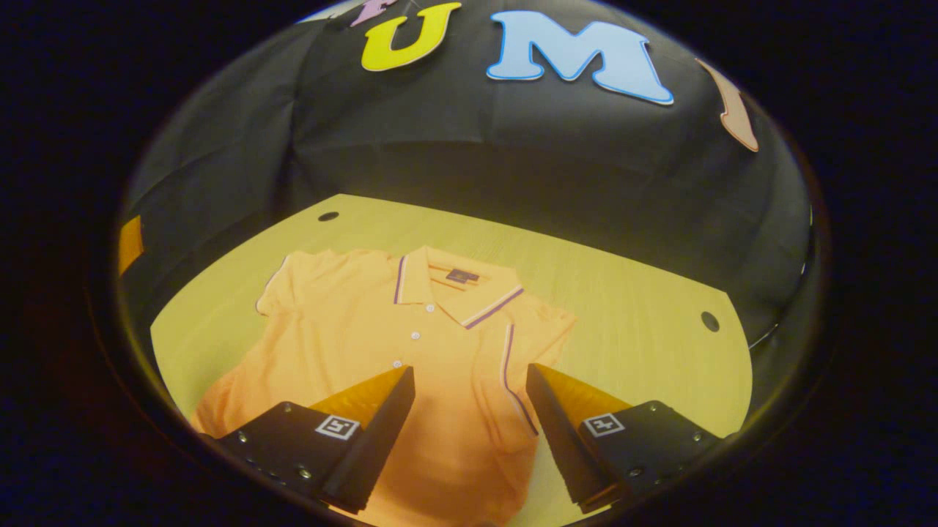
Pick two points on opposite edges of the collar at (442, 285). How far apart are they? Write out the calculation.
Real span: about 14.6 cm
Endpoints: (397, 274), (507, 303)
Span in pixels = sqrt((507 - 397)^2 + (303 - 274)^2) = 114 px
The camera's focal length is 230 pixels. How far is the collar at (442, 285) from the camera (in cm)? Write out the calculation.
Distance = focal length * real span / span in pixels = 230 * 14.6 / 114 = 29.5 cm
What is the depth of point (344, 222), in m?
0.443
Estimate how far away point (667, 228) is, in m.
0.333
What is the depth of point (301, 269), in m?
0.305
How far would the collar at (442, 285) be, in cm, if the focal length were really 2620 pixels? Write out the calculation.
Distance = focal length * real span / span in pixels = 2620 * 14.6 / 114 = 335.5 cm
